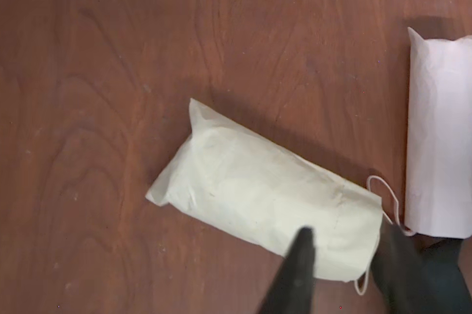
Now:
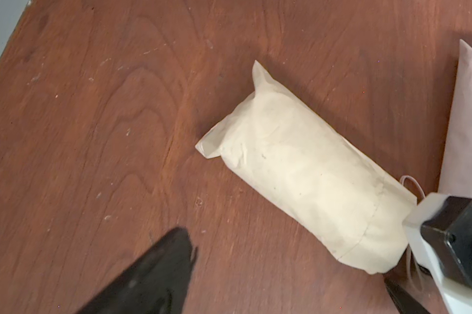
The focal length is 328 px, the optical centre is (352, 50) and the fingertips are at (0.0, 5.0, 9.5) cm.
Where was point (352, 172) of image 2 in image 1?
[307, 189]
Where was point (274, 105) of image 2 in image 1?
[215, 141]
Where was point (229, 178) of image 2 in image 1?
[188, 219]
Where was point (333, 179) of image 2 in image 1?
[287, 201]
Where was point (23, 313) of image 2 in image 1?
out of view
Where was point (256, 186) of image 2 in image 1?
[213, 223]
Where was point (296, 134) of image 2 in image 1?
[241, 165]
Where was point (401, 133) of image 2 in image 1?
[361, 134]
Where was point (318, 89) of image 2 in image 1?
[268, 108]
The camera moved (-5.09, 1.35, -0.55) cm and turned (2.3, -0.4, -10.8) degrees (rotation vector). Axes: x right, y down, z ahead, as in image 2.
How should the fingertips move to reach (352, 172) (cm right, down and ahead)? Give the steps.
Match in image 1: (307, 189)
Lens distortion: small
Without the rotation = (307, 189) rotated by (-2.3, 0.4, 10.8) degrees = (282, 194)
Disparity in x = 282 - 352 = -70 px
Pixels from centre = 282 - 352 = -70 px
Depth = (focal length * move right - pixels from centre * move ahead) / disparity = (328 * (-5.09) - (-70) * (-0.55)) / (-70) = (-1669.52 - 38.5) / (-70) = -1708.02 / (-70) = 24.4 cm
Right of the camera: about 0.0 cm
Down from the camera: about 8.4 cm
From the fingertips = (right, down, depth) - fingertips = (0.0, 8.4, 24.4) - (0.0, 5.0, 9.5) = (0.0, 3.4, 14.9) cm
Would the fingertips close on that exact spot? no
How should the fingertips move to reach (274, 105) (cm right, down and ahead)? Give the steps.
Match in image 1: (215, 141)
Lens distortion: small
Without the rotation = (215, 141) rotated by (-2.3, 0.4, 10.8) degrees = (200, 128)
Disparity in x = 200 - 274 = -74 px
Pixels from centre = 200 - 352 = -152 px
Depth = (focal length * move right - pixels from centre * move ahead) / disparity = (328 * (-5.09) - (-152) * (-0.55)) / (-74) = (-1669.52 - 83.6) / (-74) = -1753.12 / (-74) = 23.7 cm
Right of the camera: about -5.6 cm
Down from the camera: about 3.7 cm
From the fingertips = (right, down, depth) - fingertips = (-5.6, 3.7, 23.7) - (0.0, 5.0, 9.5) = (-5.6, -1.3, 14.2) cm
Would the fingertips close on that exact spot? no
